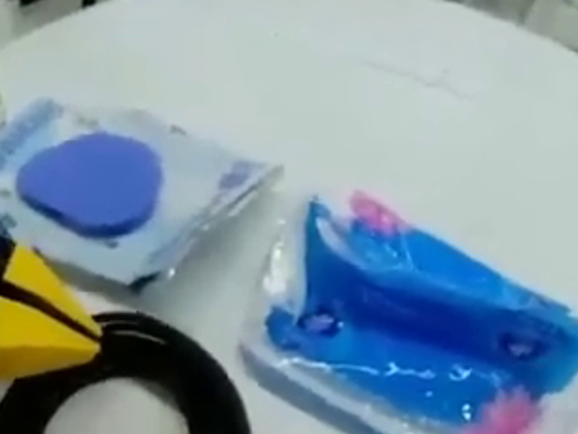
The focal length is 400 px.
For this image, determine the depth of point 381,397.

136mm.

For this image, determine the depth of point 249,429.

125mm.

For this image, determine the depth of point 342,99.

329mm.

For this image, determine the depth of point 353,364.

144mm.

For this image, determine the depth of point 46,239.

190mm.

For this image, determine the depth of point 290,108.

310mm.

